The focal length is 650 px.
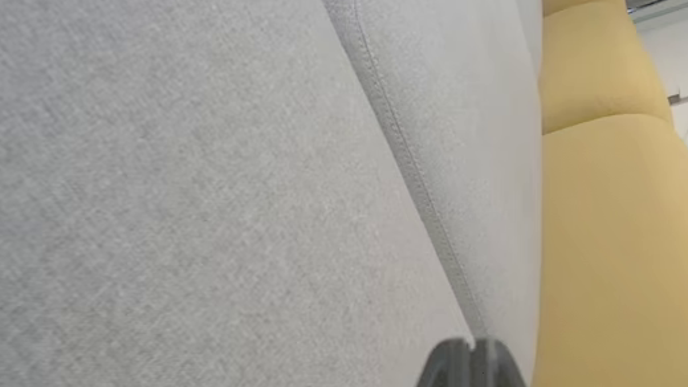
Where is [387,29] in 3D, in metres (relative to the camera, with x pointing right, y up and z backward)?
(0.042, 0.146, -0.619)

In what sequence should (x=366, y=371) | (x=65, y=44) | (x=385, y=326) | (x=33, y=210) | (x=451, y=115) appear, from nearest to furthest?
(x=33, y=210)
(x=65, y=44)
(x=366, y=371)
(x=385, y=326)
(x=451, y=115)

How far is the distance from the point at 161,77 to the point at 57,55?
4.0cm

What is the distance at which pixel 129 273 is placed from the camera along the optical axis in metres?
0.20

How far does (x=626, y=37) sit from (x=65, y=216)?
7.396 ft

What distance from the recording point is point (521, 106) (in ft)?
3.68

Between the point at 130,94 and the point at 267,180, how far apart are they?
0.07 metres

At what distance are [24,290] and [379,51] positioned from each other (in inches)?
18.60

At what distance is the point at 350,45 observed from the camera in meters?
0.59

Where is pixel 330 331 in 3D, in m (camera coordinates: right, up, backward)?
(-0.006, -0.058, -0.275)

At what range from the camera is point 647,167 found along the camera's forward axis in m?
1.29

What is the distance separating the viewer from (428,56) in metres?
0.67

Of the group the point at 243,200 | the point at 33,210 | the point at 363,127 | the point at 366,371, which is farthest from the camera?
the point at 363,127

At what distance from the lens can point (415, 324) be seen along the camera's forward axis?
36.5 cm

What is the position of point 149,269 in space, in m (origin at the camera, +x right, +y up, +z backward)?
(-0.056, -0.023, -0.201)

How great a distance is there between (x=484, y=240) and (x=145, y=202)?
53.1cm

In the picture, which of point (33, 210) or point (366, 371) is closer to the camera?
point (33, 210)

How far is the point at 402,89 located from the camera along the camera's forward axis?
2.013ft

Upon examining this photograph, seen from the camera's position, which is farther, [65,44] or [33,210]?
[65,44]

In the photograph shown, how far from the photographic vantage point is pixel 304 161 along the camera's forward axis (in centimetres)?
30.7

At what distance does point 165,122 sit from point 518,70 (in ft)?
3.50

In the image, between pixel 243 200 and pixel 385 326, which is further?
pixel 385 326

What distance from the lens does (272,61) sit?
12.32 inches
